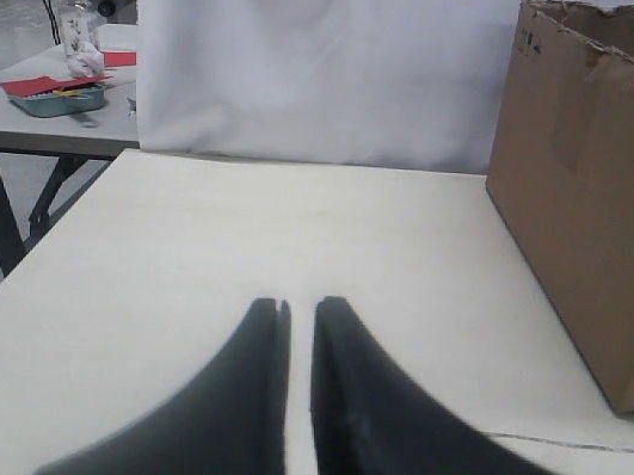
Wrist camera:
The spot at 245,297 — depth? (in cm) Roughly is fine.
47 centimeters

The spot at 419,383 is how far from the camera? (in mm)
395 millimeters

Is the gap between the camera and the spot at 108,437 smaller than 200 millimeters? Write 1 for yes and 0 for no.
0

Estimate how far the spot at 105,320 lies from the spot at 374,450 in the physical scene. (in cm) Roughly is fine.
41 centimeters

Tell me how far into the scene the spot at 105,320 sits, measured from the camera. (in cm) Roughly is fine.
44 centimeters

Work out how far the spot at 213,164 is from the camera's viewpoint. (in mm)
683 millimeters

